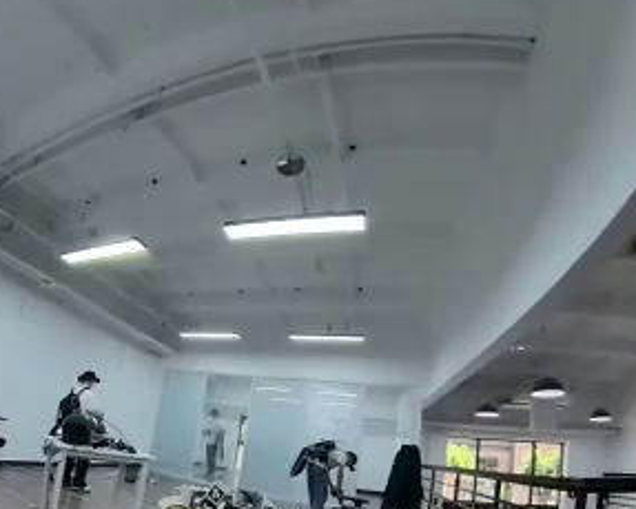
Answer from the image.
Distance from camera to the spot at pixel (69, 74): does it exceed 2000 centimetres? Nope.
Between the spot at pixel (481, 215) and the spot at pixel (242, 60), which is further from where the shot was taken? The spot at pixel (481, 215).
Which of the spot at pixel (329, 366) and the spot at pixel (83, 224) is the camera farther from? The spot at pixel (329, 366).
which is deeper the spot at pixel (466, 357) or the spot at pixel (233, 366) The spot at pixel (233, 366).
